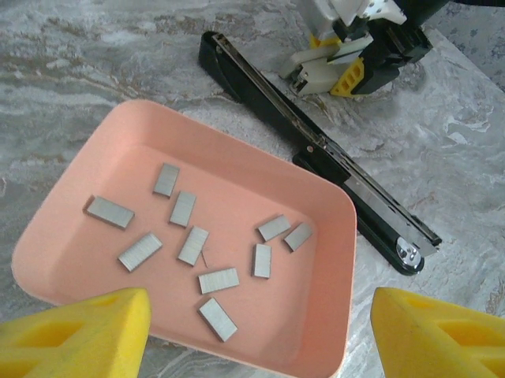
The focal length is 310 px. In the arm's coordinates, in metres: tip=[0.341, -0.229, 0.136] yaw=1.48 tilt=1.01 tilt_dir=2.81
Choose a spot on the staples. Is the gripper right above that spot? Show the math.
Staples: pixel (193, 244)
Where the gripper would land: (194, 336)
Gap right in the picture ≈ -0.007 m
Gap up in the picture ≈ 0.057 m
Picture right, in the arm's axes = (cos(yaw), sin(yaw)) = (cos(1.48), sin(1.48)) = (0.091, 0.996)
Picture up, in the arm's axes = (-sin(yaw), cos(yaw)) = (-0.996, 0.091)
Move = gap right · picture right + gap up · picture up = -0.007 · (0.091, 0.996) + 0.057 · (-0.996, 0.091) = (-0.057, -0.002) m
Goal = tip + move = (0.341, -0.229) + (-0.057, -0.002) = (0.284, -0.231) m
Distance to move = √((-0.057)² + (-0.002)²) = 0.057 m
Lined up (within 0.02 m)? 0.057 ≥ 0.02, so no
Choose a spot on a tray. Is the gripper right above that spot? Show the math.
Tray: pixel (229, 177)
Where the gripper would land: (194, 336)
Gap right in the picture ≈ 0.016 m
Gap up in the picture ≈ 0.115 m
Picture right, in the arm's axes = (cos(yaw), sin(yaw)) = (cos(1.48), sin(1.48)) = (0.091, 0.996)
Picture up, in the arm's axes = (-sin(yaw), cos(yaw)) = (-0.996, 0.091)
Move = gap right · picture right + gap up · picture up = 0.016 · (0.091, 0.996) + 0.115 · (-0.996, 0.091) = (-0.113, 0.026) m
Goal = tip + move = (0.341, -0.229) + (-0.113, 0.026) = (0.228, -0.203) m
Distance to move = √((-0.113)² + 0.026²) = 0.116 m
Lined up (within 0.02 m)? 0.116 ≥ 0.02, so no
